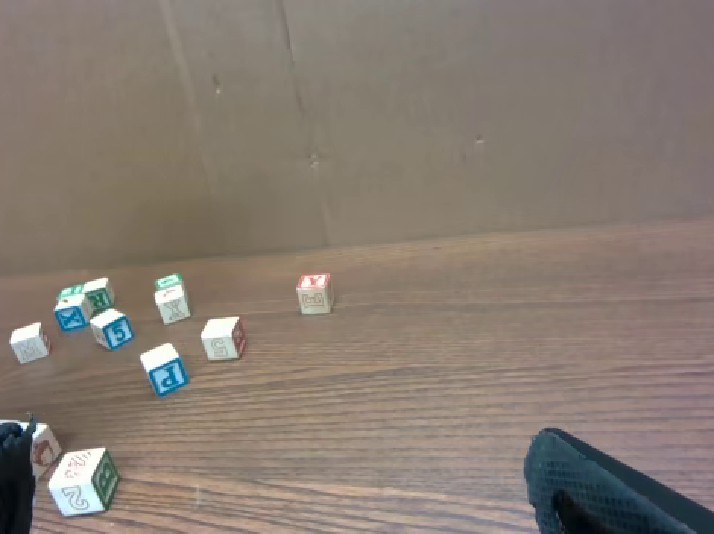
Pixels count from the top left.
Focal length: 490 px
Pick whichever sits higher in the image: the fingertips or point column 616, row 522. the fingertips
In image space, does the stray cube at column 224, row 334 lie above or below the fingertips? above
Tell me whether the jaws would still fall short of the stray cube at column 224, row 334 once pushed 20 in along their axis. no
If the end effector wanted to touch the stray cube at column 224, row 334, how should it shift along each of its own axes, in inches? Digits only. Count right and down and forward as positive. [-2.5, 6.6, 12.3]
